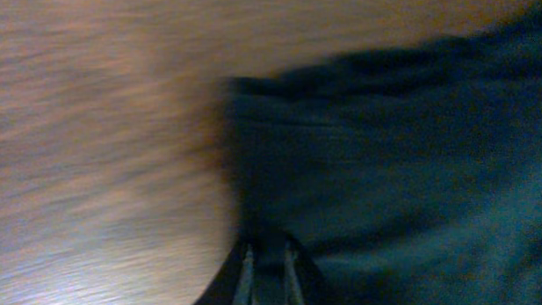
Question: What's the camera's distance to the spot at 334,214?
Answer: Depth: 12 cm.

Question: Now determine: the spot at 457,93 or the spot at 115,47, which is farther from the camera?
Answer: I'd go with the spot at 457,93.

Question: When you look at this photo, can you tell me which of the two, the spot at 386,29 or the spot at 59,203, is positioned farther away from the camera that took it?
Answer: The spot at 386,29 is more distant.

